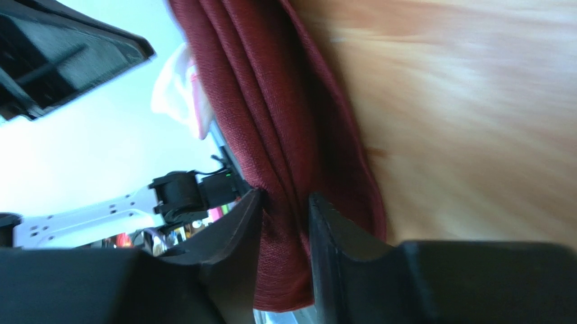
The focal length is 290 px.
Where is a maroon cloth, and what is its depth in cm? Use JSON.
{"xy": [283, 110], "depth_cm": 14.1}
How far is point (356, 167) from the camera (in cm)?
15.7
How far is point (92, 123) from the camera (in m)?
0.70
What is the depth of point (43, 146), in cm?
69.4
